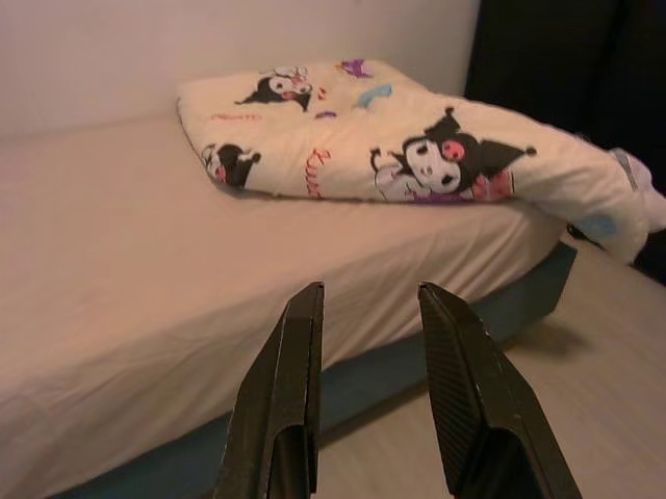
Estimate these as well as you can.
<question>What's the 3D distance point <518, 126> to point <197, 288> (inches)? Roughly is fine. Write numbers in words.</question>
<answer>Twenty-four inches.</answer>
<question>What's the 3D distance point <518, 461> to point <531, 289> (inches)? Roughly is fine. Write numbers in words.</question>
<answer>Thirty-eight inches.</answer>
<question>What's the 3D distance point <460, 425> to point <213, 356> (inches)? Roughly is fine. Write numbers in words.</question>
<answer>Twenty-one inches.</answer>
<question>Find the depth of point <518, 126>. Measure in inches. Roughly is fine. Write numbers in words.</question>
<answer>Twenty-nine inches.</answer>
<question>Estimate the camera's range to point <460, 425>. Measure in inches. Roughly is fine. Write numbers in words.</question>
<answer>Three inches.</answer>
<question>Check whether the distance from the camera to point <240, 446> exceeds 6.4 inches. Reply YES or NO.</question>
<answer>NO.</answer>
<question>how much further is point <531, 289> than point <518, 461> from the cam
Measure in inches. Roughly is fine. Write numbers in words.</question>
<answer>Thirty-four inches.</answer>
